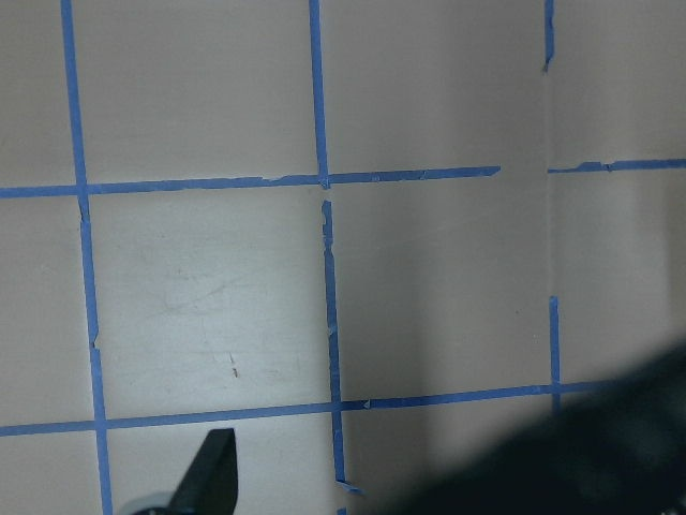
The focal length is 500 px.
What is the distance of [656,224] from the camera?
21.42 inches

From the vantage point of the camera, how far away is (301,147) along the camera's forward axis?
50.7 cm

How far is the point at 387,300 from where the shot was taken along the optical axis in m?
0.525

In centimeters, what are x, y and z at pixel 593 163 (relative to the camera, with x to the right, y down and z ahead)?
(26.6, -10.3, 53.3)

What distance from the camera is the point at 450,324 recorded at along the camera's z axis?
1.748 feet

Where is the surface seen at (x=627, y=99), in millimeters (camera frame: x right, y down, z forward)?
(302, -172, 532)

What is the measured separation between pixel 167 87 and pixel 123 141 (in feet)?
0.226

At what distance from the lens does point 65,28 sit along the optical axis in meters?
0.481

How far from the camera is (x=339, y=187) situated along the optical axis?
1.684 ft

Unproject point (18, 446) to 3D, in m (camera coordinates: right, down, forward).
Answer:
(-0.334, 0.191, 0.505)

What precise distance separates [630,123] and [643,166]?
0.048 m

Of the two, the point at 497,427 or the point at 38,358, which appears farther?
the point at 497,427

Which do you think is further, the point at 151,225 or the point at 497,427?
the point at 497,427

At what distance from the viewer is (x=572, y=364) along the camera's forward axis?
547mm

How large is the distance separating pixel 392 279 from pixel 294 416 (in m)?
0.179

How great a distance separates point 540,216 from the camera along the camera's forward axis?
0.533 metres

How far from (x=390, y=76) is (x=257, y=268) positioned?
0.786ft

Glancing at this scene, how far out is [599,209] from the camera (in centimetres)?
53.8

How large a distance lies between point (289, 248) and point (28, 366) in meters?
0.289

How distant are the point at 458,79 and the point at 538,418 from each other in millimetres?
376

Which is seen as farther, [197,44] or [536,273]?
[536,273]
